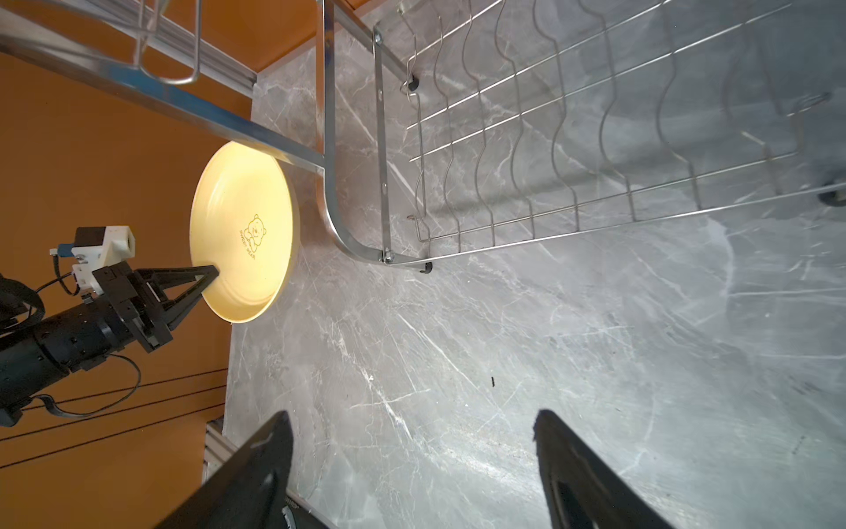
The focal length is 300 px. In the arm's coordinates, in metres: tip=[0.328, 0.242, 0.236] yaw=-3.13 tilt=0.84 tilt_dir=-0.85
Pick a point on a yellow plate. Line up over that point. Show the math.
Yellow plate: at (245, 215)
Spot straight below the gripper: (552, 341)
Offset right in the picture ≈ -0.322 m
Offset up in the picture ≈ 0.135 m
Picture right, in the arm's axes = (cos(yaw), sin(yaw)) = (cos(-3.13), sin(-3.13)) = (-1.000, -0.012)
Picture up, in the arm's axes = (-sin(yaw), cos(yaw)) = (0.012, -1.000)
Move = offset right * picture right + offset up * picture up = -0.322 * (-1.000, -0.012) + 0.135 * (0.012, -1.000) = (0.324, -0.131) m
Target = tip + move = (0.328, 0.242) + (0.324, -0.131) = (0.652, 0.111) m
Distance to move = sqrt(0.324^2 + (-0.131)^2) = 0.349 m
Lined up to begin with (within 0.02 m)? 0.349 >= 0.02, so no
